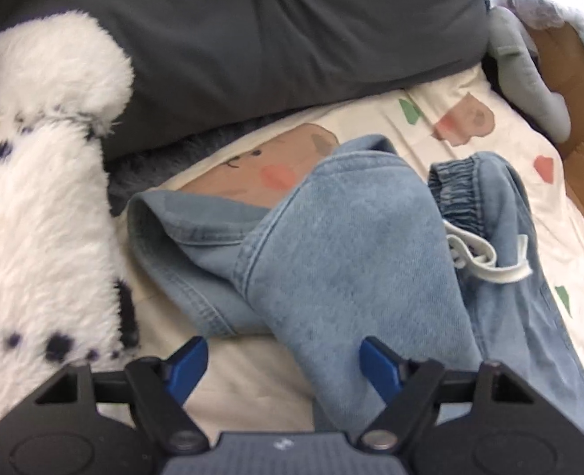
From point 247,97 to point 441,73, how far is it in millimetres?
337

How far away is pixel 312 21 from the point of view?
0.981 ft

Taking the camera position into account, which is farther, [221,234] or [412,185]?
[221,234]

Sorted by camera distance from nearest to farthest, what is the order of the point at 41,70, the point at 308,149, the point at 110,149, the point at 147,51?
the point at 41,70, the point at 147,51, the point at 110,149, the point at 308,149

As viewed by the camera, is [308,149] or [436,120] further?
[436,120]

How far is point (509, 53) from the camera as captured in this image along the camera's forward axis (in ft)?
1.35

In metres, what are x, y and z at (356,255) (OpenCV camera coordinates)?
(0.031, 0.009, 0.156)

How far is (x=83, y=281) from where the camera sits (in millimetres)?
117

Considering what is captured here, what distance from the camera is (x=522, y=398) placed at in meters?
0.07

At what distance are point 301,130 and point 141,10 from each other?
9.12 inches

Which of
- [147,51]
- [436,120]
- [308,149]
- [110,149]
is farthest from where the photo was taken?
[436,120]

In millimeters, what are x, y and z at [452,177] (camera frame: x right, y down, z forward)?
(149, -57, 276)

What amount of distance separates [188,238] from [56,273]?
0.11 metres

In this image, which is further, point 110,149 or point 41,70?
point 110,149

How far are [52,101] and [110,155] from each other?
167 mm

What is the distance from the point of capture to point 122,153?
0.28m

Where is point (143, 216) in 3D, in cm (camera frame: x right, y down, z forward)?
(-10.8, -1.7, 22.1)

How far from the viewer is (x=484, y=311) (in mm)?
238

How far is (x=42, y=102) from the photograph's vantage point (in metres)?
0.12

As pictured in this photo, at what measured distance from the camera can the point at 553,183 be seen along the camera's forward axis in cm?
44.6

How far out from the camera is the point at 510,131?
44.5 centimetres

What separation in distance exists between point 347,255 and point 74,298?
12.5 cm

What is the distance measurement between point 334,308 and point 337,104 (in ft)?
1.14
